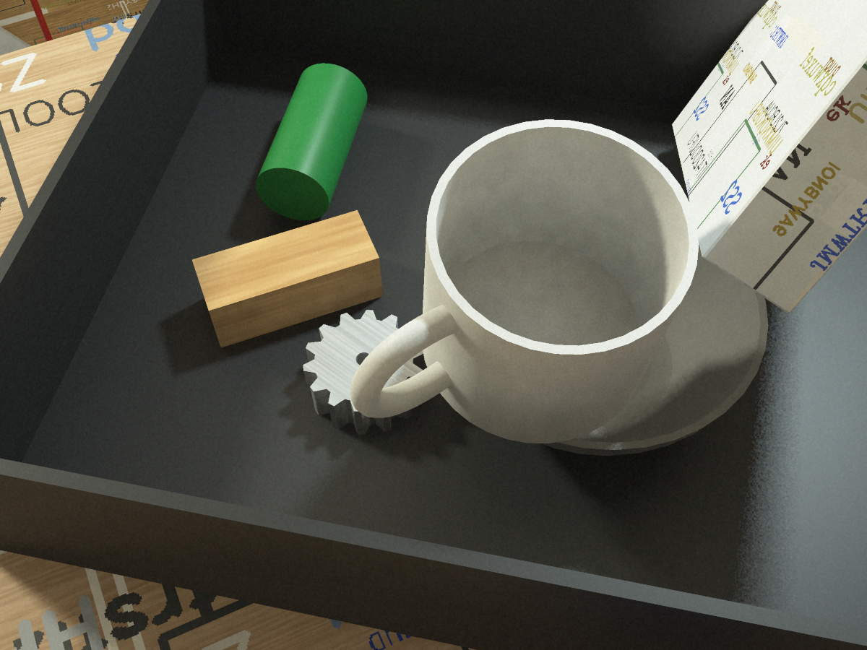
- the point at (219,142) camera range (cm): 54.3
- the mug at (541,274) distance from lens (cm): 41.5
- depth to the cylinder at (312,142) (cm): 49.4
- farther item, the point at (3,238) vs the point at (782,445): point at (3,238)
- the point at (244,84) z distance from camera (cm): 56.7
